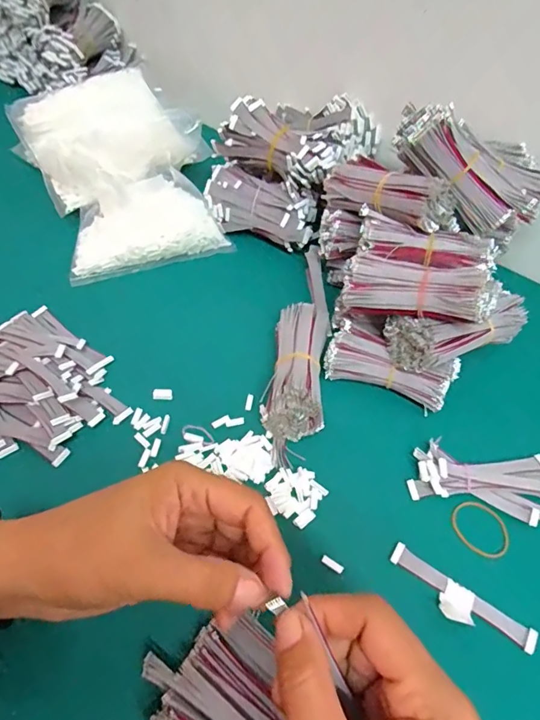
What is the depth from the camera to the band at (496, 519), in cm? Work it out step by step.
Opposite edges: (458, 504), (505, 555)
Physical size across the line of sight ≈ 4.6 cm
Size in pixels = √((505 − 458)² + (555 − 504)²) = 69 px
Focal length ≈ 470 px
Distance = focal length × physical size / size in pixels = 470 × 4.6 / 69 = 31.3 cm
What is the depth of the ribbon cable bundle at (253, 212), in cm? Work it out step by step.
Opposite edges: (203, 192), (312, 229)
Physical size across the line of sight ≈ 11.4 cm
Size in pixels = √((312 − 203)² + (229 − 192)²) = 115 px
Distance = focal length × physical size / size in pixels = 470 × 11.4 / 115 = 46.6 cm
